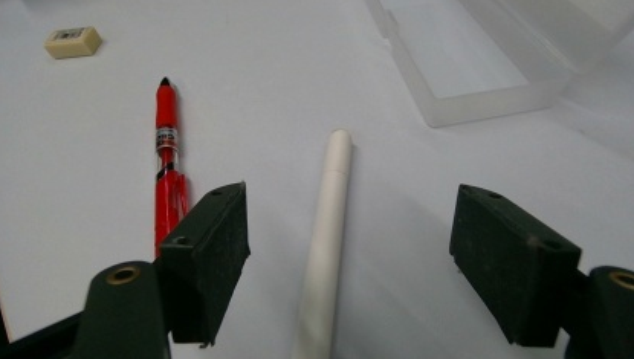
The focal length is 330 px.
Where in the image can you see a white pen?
(327, 232)

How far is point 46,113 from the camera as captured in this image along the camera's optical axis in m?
0.222

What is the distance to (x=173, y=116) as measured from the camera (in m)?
0.194

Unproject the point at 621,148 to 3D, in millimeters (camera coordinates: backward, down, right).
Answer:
(-156, -15, 144)

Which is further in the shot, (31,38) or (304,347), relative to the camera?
(31,38)

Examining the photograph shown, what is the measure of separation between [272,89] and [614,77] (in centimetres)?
19.9

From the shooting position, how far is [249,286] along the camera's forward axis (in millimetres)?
134

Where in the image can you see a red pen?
[167, 170]

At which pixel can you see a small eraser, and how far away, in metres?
[72, 42], 0.254 metres

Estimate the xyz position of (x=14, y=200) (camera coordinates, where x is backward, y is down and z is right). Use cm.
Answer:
(-17.7, 1.1, -16.2)

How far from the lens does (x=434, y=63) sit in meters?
0.211

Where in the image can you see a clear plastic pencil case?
(481, 66)

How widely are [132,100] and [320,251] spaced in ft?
0.569

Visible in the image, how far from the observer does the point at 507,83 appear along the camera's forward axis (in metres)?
0.193

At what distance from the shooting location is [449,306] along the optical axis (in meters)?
0.122

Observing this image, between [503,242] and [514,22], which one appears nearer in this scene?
[503,242]

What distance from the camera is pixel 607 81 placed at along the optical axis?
186 mm

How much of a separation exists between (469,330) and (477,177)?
7.0 centimetres

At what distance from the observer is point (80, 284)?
0.143 metres

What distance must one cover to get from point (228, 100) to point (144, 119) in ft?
0.176

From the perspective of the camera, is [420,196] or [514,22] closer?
[420,196]
